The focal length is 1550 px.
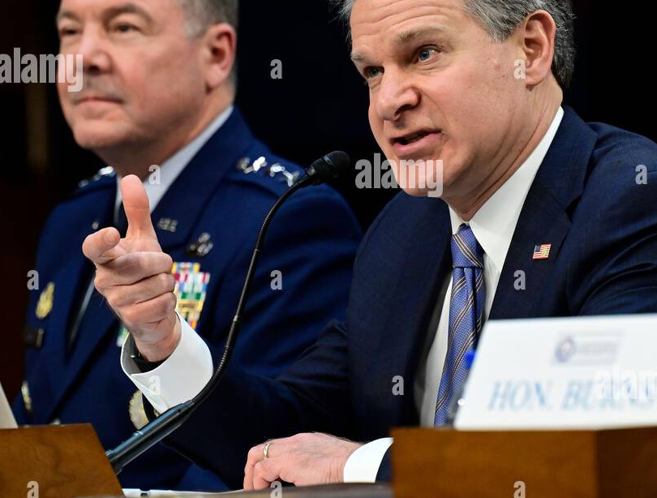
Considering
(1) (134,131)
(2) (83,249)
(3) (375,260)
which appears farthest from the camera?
(1) (134,131)

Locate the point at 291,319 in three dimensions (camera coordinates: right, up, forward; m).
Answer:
(-0.07, -0.12, 2.76)

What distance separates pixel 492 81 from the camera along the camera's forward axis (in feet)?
7.39

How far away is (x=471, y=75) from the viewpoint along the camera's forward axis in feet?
7.34

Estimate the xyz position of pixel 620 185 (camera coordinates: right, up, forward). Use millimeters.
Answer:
(392, 85, 2065)

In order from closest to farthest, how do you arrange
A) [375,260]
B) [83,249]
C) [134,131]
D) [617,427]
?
[617,427] → [83,249] → [375,260] → [134,131]

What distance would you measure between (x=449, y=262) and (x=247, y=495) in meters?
0.88

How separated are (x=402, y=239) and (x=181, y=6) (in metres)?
0.98

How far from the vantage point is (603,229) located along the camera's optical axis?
2027 millimetres

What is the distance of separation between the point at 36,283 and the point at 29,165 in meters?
1.79

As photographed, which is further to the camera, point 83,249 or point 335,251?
point 335,251

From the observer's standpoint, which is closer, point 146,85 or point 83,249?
point 83,249

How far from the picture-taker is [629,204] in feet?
6.64

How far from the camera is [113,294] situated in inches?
83.8

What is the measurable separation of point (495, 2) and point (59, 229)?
136 cm

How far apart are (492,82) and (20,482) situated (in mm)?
914

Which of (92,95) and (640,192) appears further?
(92,95)

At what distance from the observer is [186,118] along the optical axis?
314 cm

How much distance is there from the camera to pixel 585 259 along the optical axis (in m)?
2.03

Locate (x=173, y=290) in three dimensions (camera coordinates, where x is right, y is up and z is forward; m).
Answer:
(-0.22, -0.06, 2.19)

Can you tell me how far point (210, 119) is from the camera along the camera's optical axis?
10.4 ft

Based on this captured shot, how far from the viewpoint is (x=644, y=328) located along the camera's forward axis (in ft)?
4.59

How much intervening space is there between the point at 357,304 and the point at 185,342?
0.31 m
